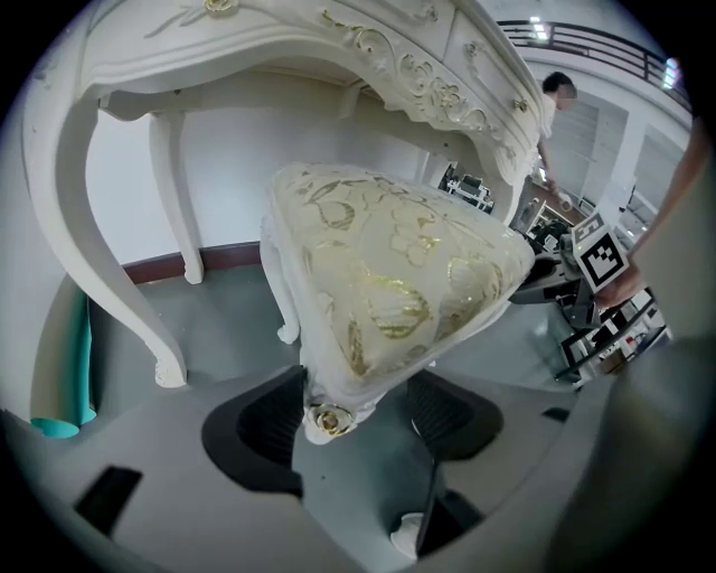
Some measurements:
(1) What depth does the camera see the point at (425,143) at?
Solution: I'd say 45.9 centimetres.
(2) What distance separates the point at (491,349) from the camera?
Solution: The depth is 57.7 centimetres.
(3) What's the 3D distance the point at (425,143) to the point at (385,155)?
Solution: I get 15.4 centimetres.
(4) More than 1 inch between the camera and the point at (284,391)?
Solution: yep
